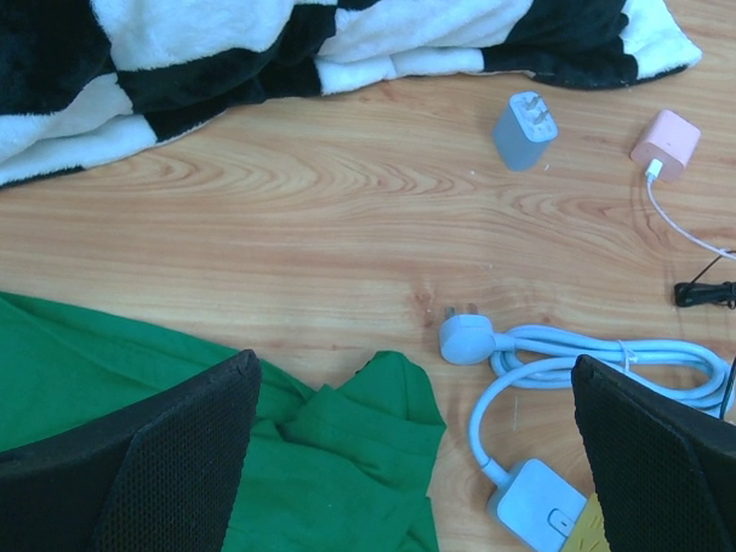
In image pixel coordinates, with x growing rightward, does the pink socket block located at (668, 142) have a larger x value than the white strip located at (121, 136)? yes
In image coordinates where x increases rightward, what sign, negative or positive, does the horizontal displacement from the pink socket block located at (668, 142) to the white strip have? negative
